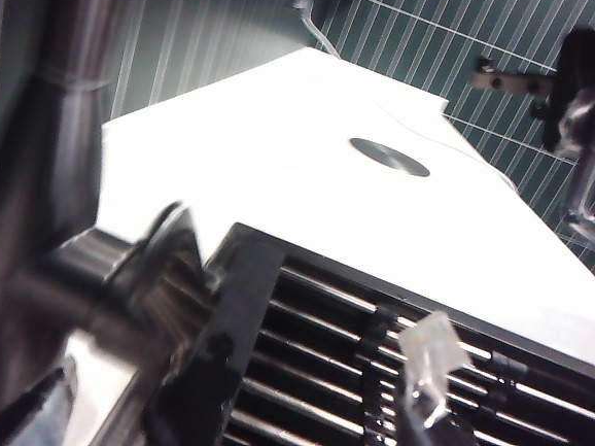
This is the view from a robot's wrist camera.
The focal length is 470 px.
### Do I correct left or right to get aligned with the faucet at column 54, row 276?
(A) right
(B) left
(B)

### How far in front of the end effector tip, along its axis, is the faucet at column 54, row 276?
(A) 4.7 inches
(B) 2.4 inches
(B)

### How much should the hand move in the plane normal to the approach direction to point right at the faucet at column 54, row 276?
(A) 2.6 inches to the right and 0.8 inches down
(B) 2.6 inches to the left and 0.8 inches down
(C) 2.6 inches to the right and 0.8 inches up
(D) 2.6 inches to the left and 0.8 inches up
(B)

